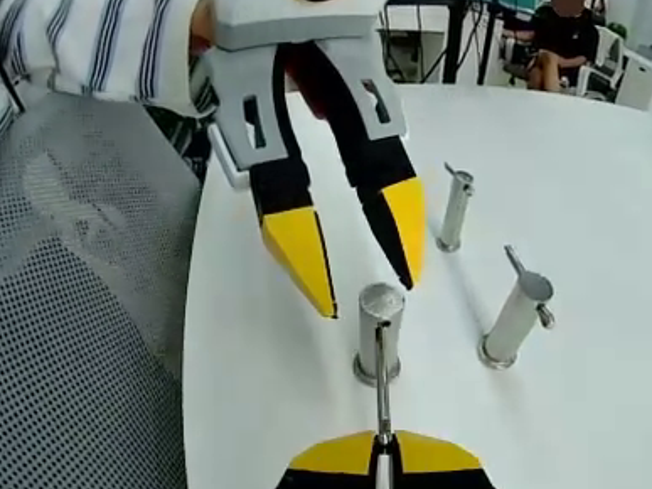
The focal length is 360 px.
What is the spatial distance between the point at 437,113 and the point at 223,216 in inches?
12.58

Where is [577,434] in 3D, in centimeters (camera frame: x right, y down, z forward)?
(13.9, 10.5, 14.3)

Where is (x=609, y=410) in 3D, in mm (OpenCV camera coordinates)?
(170, 98, 148)

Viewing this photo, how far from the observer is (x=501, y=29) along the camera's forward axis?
165.8 centimetres

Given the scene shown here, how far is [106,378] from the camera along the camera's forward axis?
17.5cm

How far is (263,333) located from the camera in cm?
21.3

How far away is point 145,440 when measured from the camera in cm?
17.6

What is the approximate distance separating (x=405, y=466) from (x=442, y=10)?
213.4 centimetres

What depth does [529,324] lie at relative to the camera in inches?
6.00

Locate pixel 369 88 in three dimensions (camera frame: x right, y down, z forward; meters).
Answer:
(0.020, -0.076, 0.161)

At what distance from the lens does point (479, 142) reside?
38.7 cm

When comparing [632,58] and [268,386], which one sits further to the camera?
[632,58]

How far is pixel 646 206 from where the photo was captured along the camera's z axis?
29.8 centimetres

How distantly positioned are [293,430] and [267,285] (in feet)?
0.339

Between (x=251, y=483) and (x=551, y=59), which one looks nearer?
(x=251, y=483)

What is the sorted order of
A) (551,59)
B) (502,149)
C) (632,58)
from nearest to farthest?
(502,149) < (551,59) < (632,58)

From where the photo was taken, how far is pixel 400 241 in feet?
0.500

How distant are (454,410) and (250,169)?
6.16 inches

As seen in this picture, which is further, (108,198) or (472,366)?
(108,198)

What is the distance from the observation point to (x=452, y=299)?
22.3cm

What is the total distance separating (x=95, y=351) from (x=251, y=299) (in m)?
0.111

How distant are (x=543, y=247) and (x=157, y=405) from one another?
0.312 m

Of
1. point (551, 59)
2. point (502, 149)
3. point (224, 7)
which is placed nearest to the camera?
point (224, 7)
